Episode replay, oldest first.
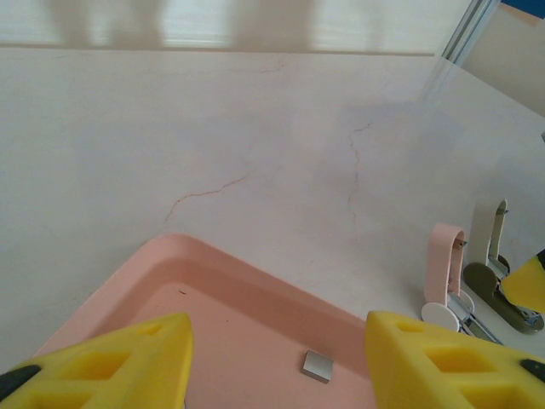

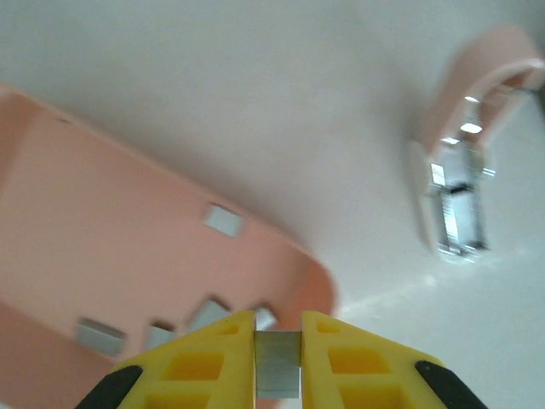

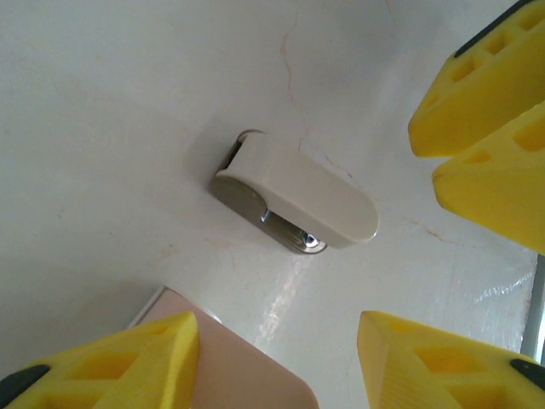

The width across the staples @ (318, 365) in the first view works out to 17 mm.
